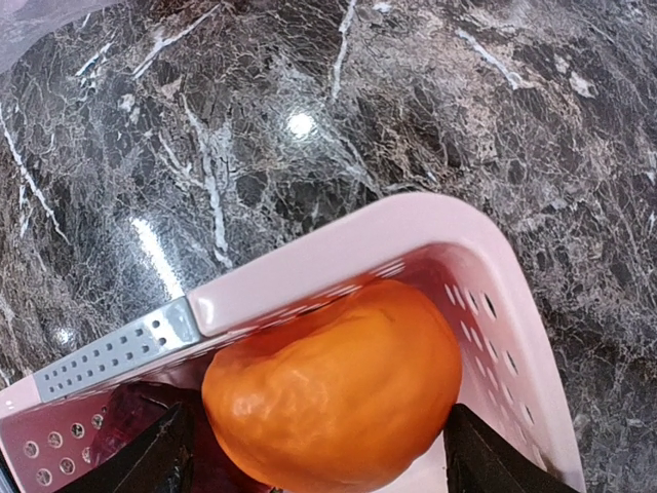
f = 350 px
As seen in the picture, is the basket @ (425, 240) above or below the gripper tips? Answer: above
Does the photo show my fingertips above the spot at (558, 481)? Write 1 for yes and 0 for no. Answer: 1
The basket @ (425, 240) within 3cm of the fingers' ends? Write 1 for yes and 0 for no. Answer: 0
